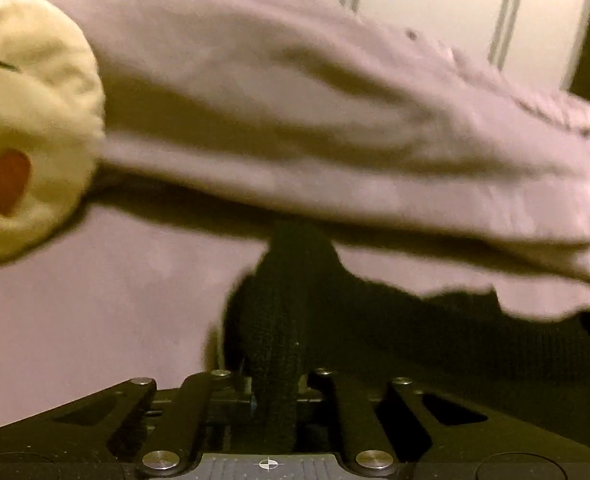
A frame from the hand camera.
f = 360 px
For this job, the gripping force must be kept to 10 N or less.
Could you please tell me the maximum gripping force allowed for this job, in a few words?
10 N at most
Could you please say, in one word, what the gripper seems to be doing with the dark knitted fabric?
Grasping
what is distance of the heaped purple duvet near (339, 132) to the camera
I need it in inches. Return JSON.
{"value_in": 11.3}
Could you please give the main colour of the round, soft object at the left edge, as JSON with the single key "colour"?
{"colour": "yellow"}
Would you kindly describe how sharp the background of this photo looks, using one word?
Blurry
